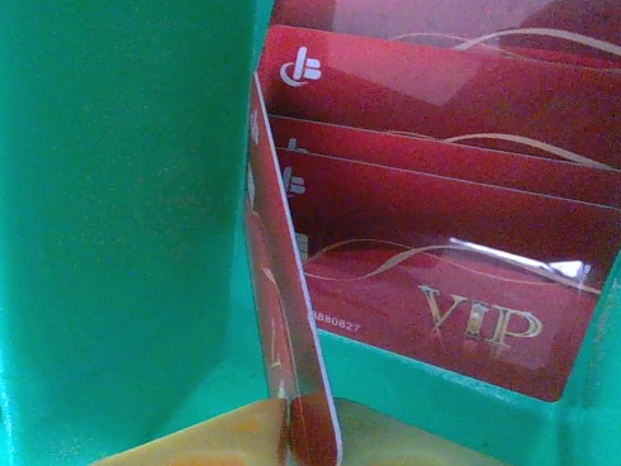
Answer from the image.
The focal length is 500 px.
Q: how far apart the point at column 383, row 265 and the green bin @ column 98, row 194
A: 2.7 inches
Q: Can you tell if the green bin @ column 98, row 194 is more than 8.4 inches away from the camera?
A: no
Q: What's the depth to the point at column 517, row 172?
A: 4.2 inches
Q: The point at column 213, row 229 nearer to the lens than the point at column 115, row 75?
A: no
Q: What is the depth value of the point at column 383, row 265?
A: 5.0 inches
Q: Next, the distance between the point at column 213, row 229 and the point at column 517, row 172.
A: 3.1 inches
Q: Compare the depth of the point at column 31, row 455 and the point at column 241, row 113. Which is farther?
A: the point at column 241, row 113
